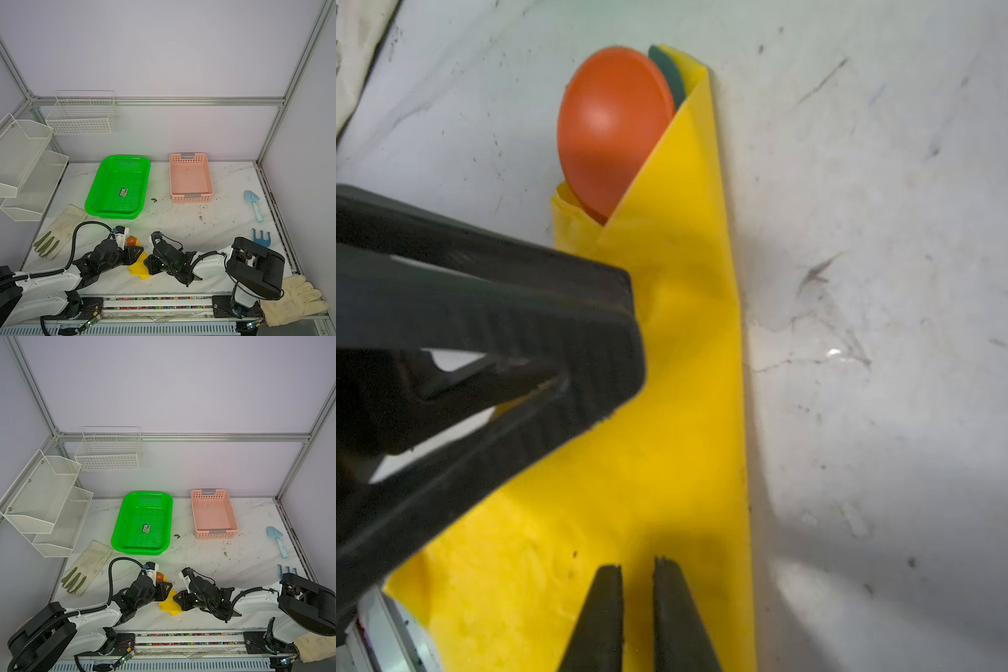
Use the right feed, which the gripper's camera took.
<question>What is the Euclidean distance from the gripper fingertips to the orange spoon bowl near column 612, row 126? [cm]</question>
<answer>Something like 10.9 cm.</answer>
